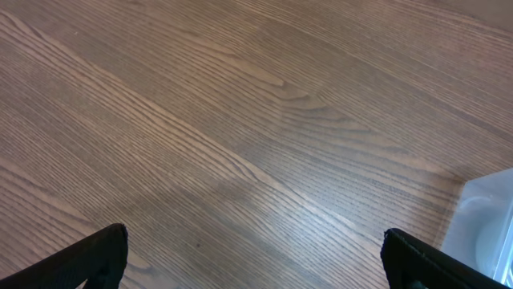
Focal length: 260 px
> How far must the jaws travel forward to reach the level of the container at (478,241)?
14.8 centimetres.
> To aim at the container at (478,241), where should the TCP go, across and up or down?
25.5 centimetres to the right, 15.8 centimetres down.
